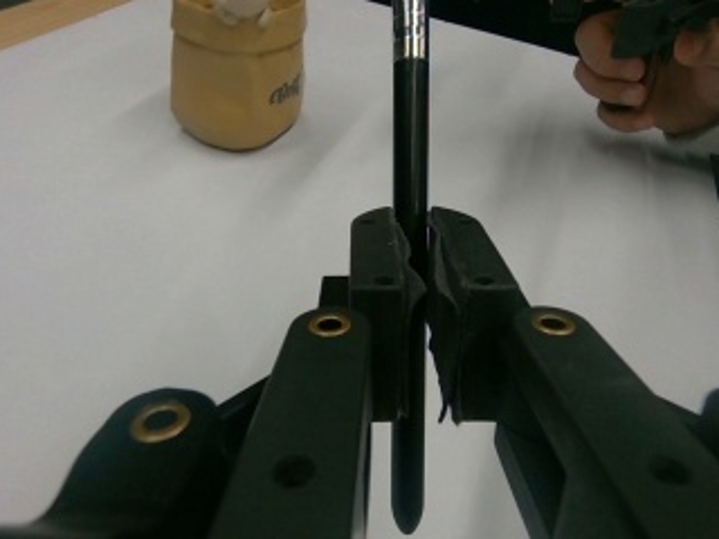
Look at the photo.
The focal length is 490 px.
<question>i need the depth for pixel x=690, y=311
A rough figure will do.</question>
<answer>25 centimetres.</answer>
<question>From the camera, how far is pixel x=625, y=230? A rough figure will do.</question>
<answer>29 centimetres.</answer>
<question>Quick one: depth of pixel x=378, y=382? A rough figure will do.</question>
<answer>8 centimetres.</answer>
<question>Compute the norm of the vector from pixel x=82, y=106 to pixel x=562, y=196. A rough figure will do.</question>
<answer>32 centimetres.</answer>
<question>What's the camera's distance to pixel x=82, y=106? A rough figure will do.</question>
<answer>32 centimetres.</answer>
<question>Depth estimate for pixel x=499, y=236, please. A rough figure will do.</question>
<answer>28 centimetres.</answer>
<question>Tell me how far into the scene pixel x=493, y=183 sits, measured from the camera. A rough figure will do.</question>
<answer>31 centimetres.</answer>
